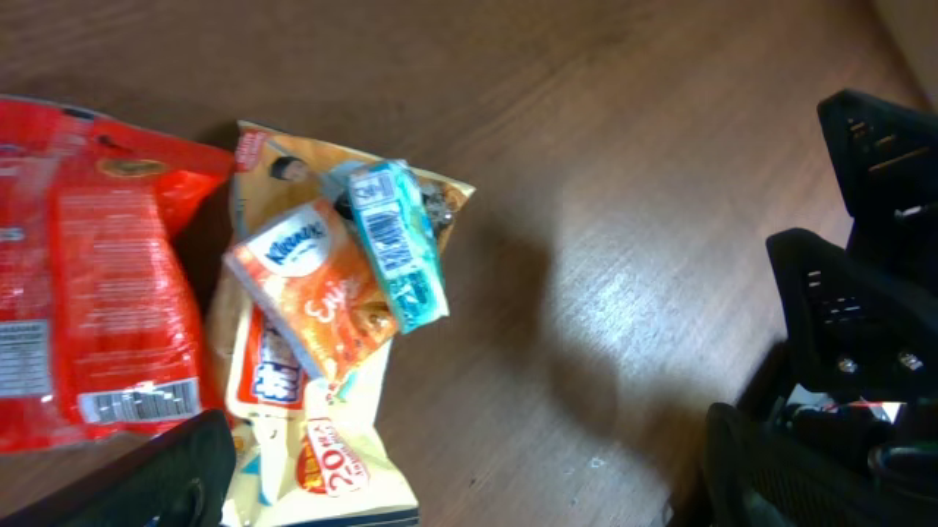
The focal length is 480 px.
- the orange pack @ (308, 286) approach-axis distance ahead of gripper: 4.4 in
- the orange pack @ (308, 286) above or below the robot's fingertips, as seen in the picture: Above
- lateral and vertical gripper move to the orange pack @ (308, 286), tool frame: Left by 2.8 in, down by 1.1 in
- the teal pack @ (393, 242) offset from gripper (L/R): Left by 1.3 in
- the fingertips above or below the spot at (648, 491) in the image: Above
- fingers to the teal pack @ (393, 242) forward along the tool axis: 4.6 in
